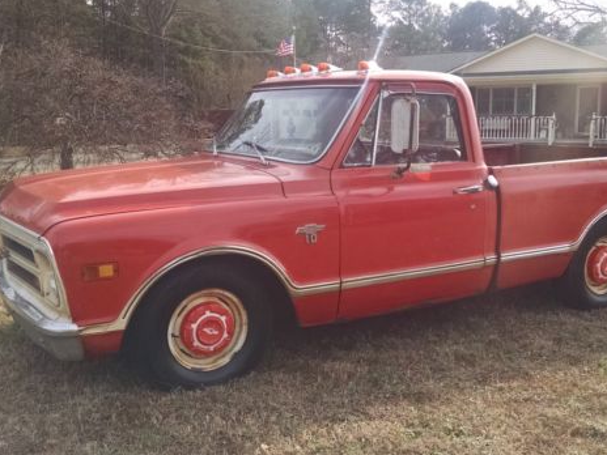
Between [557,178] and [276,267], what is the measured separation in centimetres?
239

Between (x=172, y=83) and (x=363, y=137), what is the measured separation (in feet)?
32.9

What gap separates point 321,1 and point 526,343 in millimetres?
58830

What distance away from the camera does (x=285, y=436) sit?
3628 mm

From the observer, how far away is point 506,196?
193 inches

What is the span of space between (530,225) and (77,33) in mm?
30571

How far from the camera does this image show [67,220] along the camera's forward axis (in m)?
3.63

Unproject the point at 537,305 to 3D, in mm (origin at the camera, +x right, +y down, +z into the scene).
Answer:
(1921, 640, 5789)

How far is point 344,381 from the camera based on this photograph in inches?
168

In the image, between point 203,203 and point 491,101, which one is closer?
point 203,203

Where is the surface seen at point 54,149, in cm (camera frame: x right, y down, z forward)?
(-366, -114, 1058)

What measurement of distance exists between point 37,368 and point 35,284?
732mm

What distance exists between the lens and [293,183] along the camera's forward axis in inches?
166

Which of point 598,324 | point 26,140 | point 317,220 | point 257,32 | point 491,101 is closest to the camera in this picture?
point 317,220

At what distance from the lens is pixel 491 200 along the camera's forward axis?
485cm

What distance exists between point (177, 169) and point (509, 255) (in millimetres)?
2374

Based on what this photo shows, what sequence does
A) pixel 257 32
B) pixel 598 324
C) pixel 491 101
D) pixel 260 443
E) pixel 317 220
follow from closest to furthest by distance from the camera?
1. pixel 260 443
2. pixel 317 220
3. pixel 598 324
4. pixel 491 101
5. pixel 257 32

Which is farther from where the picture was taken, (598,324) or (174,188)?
(598,324)

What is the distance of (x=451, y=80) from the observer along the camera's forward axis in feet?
16.2

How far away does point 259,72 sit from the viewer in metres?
35.9

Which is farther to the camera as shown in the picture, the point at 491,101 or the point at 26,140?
the point at 491,101

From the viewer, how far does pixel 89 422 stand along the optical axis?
375 cm

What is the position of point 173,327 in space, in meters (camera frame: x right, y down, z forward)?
(-0.72, 0.55, 3.95)
